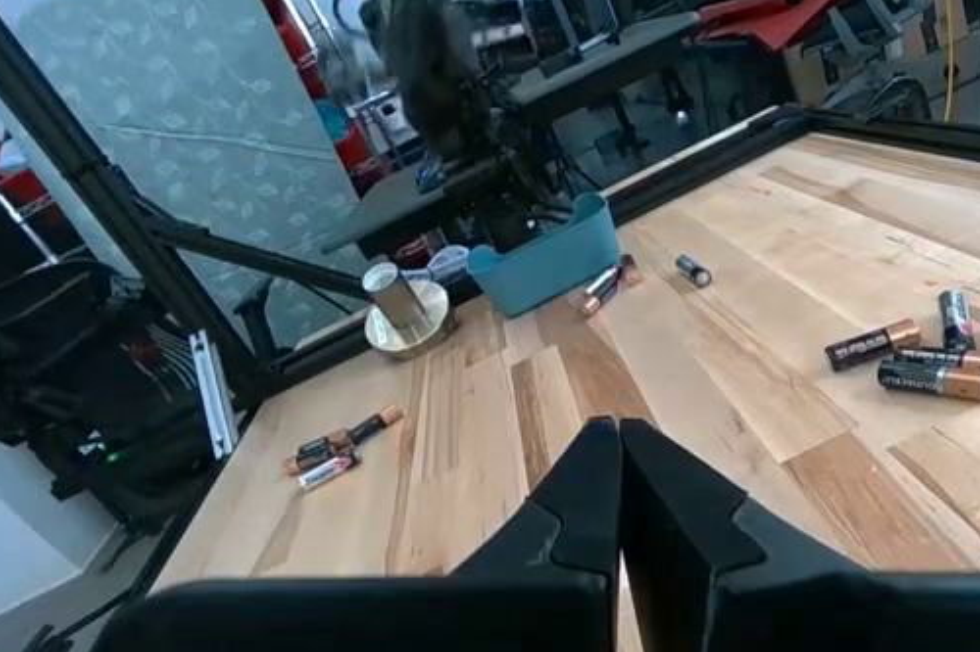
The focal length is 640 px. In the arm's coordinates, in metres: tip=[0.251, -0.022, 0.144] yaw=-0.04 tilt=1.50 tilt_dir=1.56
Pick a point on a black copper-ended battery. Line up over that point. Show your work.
Black copper-ended battery: pixel (863, 347)
Where the gripper would land: below the picture
Offset right in the picture: about 0.104 m
Offset up in the picture: about 0.223 m
Picture right, in the arm's axes = (cos(yaw), sin(yaw)) = (cos(-0.04), sin(-0.04)) = (0.999, -0.040)
Picture up, in the arm's axes = (-sin(yaw), cos(yaw)) = (0.040, 0.999)
Move = offset right * picture right + offset up * picture up = 0.104 * (0.999, -0.040) + 0.223 * (0.040, 0.999) = (0.113, 0.219) m
New position = tip + move = (0.251, -0.022) + (0.113, 0.219) = (0.364, 0.197) m
Distance to move = sqrt(0.113^2 + 0.219^2) = 0.246 m
Lined up to begin with (within 0.02 m)? 0.246 >= 0.02, so no
